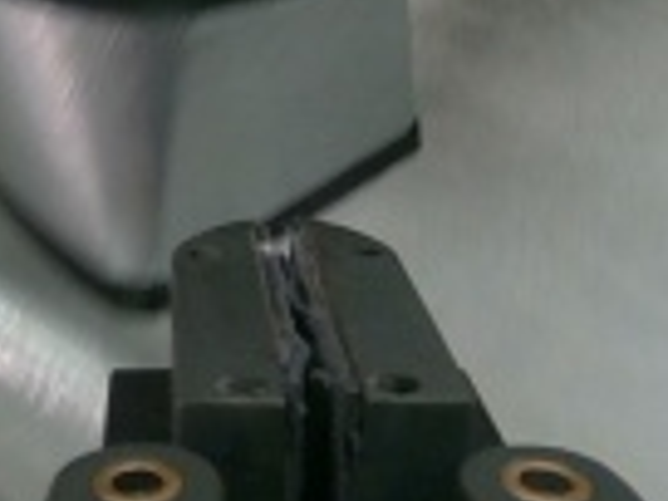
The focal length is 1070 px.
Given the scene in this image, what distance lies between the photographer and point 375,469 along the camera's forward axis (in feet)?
0.254

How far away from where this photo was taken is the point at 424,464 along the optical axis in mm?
78

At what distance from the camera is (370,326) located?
0.088m

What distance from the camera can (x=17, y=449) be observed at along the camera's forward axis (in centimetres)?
31.5

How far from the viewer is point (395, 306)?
0.092 m

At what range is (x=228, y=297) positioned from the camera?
0.093 meters

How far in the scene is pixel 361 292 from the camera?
0.094m

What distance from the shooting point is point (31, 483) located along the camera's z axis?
0.309m
